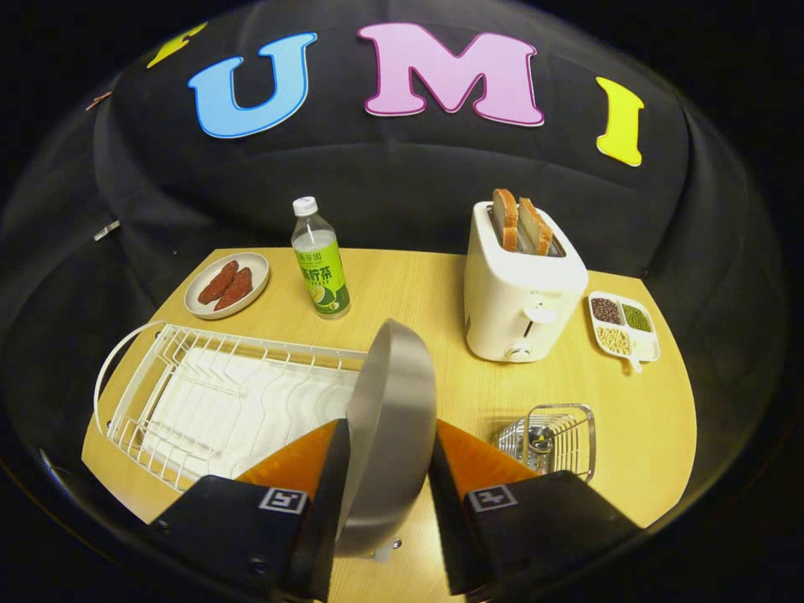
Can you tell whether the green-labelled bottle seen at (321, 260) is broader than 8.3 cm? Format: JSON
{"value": false}

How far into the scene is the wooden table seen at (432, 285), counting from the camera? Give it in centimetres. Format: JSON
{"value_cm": 47.9}

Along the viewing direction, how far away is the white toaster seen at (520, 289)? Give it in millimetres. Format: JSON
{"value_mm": 245}

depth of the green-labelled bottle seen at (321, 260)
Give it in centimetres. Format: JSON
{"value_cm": 33.6}

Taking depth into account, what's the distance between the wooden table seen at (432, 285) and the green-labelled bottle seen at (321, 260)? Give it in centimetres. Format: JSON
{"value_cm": 21.8}

